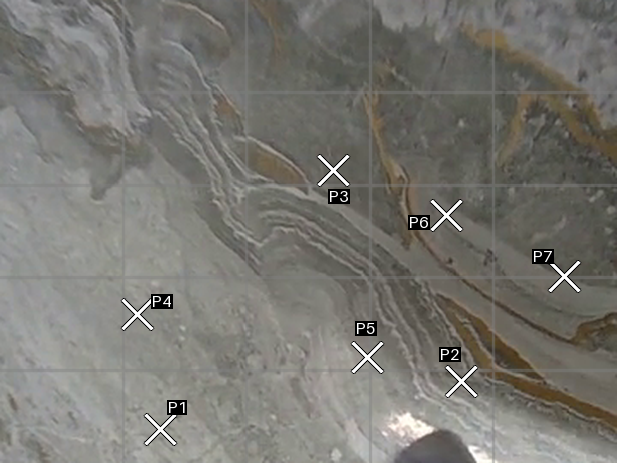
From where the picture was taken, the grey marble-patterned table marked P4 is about 14.5 centimetres away.
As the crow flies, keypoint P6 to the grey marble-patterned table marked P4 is 7.1 centimetres.
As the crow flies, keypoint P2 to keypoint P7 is 2.6 centimetres.
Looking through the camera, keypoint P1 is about 14.7 centimetres away.
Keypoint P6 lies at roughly 11.1 centimetres from the camera.
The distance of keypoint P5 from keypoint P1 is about 5.5 centimetres.
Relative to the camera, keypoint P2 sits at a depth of 11.4 centimetres.
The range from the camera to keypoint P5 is 12.2 centimetres.
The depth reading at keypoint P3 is 11.9 centimetres.
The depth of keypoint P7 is 10.4 centimetres.
